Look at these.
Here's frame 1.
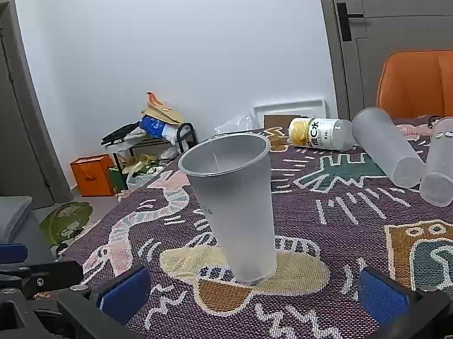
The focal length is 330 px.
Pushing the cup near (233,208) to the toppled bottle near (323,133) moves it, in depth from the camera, farther
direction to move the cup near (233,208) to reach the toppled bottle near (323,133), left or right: right
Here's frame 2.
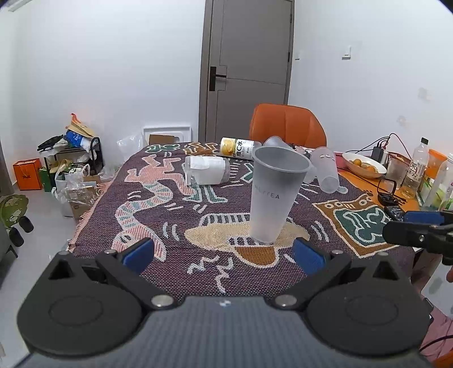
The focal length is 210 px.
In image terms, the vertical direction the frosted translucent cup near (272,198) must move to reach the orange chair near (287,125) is up.
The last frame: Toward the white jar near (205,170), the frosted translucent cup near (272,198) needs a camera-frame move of 10.4 cm to the left, 5.3 cm up and 18.2 cm forward.
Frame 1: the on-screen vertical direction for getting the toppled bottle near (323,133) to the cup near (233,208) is down
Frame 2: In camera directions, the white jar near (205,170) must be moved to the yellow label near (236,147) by 7.7 cm to the right, 8.2 cm up and 16.2 cm forward.
